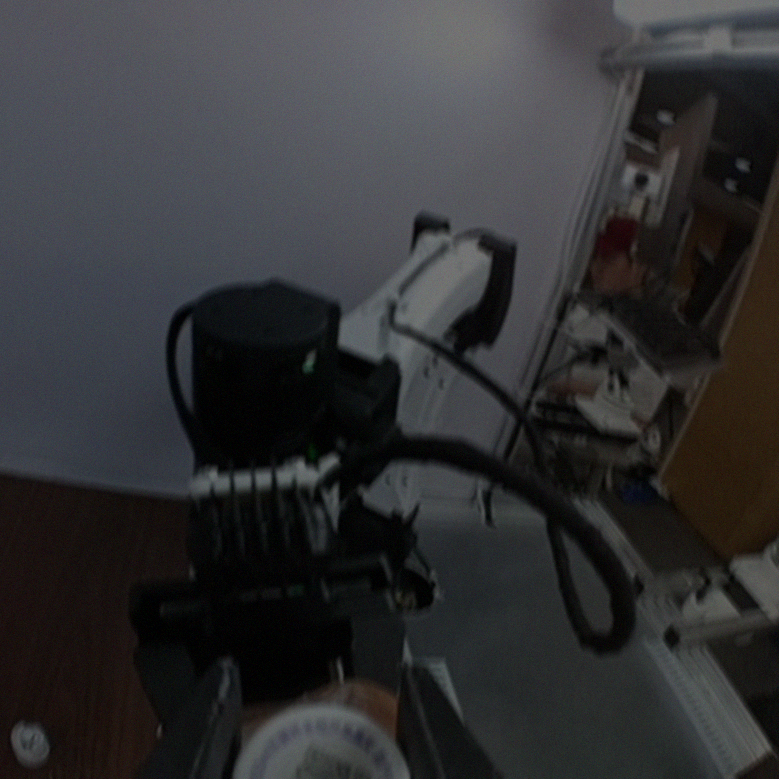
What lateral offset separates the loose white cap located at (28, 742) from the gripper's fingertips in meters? Left 0.248 metres
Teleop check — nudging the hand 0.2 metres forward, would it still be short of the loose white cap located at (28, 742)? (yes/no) No
